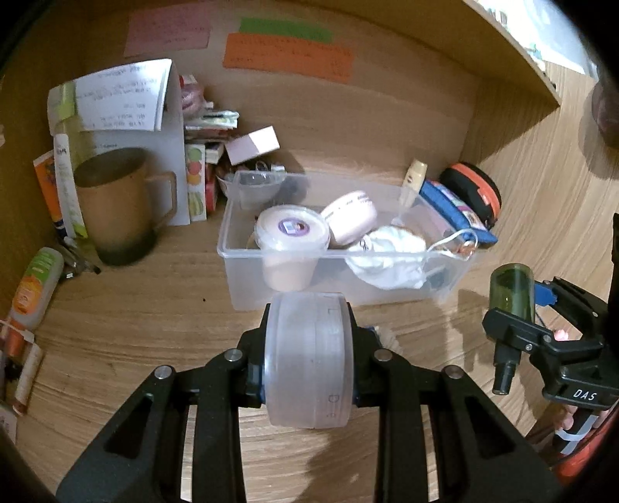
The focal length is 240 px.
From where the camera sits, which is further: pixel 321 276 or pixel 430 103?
pixel 430 103

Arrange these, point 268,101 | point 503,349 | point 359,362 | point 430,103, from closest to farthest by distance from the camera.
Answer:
1. point 359,362
2. point 503,349
3. point 268,101
4. point 430,103

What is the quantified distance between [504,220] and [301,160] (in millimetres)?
420

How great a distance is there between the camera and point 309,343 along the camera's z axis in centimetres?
7.7

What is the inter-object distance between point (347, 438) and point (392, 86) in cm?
49.5

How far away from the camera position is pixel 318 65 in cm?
29.7

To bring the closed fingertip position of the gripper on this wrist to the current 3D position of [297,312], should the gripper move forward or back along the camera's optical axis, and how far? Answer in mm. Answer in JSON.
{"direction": "back", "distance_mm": 44}

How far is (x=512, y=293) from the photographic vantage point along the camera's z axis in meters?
0.119

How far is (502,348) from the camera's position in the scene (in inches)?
4.30

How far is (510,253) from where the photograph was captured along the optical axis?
13.69 inches

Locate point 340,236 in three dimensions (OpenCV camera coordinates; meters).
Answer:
(0.029, -0.014, 0.230)

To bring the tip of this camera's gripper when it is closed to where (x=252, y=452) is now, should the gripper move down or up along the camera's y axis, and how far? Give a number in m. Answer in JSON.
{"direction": "down", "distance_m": 0.101}

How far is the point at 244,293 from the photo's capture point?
0.195 meters

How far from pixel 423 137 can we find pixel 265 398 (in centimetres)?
51.6

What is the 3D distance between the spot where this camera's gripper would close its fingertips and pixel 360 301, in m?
0.118

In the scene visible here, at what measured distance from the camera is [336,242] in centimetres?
23.6

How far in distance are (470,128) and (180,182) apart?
1.931 ft

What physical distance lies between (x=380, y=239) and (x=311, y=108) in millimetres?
257

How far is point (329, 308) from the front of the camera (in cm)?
9.0

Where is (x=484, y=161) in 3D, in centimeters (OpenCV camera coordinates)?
(38.1, -19.4, 38.8)

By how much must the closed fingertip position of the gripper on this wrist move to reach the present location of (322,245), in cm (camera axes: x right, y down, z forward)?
(1.1, -3.9, 7.4)

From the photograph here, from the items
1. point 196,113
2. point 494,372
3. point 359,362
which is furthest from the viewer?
point 196,113

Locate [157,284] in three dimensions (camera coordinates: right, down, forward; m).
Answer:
(-0.158, 0.035, 0.209)

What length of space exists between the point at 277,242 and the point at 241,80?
0.927ft

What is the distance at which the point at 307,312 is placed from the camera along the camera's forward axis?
3.43 inches

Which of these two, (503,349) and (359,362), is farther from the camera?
(503,349)
